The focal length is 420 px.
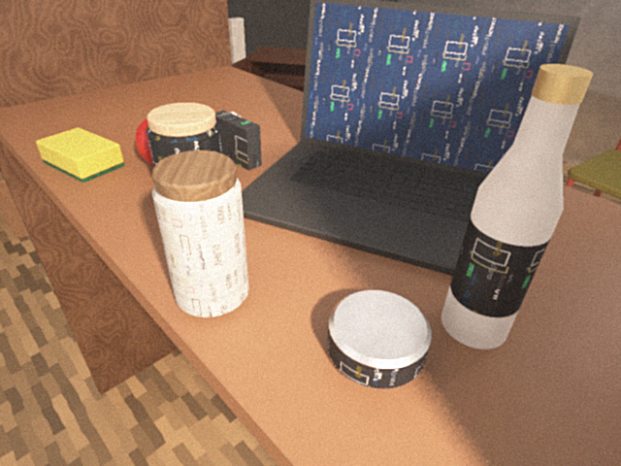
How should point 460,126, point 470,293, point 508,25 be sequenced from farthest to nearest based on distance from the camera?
1. point 460,126
2. point 508,25
3. point 470,293

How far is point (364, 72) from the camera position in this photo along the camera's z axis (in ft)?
2.047

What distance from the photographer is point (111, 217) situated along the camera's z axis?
0.527m

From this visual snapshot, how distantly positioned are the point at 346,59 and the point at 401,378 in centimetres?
47.6

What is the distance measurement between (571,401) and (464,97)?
0.407 metres

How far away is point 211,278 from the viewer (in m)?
0.363

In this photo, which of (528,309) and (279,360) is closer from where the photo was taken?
(279,360)

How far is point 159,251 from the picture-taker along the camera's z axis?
0.475m

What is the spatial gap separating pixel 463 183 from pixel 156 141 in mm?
416

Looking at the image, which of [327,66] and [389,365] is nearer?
[389,365]

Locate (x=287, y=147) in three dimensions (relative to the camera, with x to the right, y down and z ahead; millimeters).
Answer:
(-39, -146, 715)

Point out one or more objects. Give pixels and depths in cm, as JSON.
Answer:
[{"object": "bottle", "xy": [514, 215], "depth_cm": 29.7}, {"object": "sponge", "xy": [81, 154], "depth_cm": 58.9}, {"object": "jar", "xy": [202, 230], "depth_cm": 33.4}, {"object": "laptop", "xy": [405, 123], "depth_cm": 63.0}]

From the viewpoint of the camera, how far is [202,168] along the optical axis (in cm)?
33.7

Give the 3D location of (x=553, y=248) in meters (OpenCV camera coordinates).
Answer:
(0.289, 0.018, 0.501)

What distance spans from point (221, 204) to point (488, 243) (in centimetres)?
20.7

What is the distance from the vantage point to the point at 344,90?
64.6 cm

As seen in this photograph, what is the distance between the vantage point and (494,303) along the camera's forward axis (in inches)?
13.49

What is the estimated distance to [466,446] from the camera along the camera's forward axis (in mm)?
303
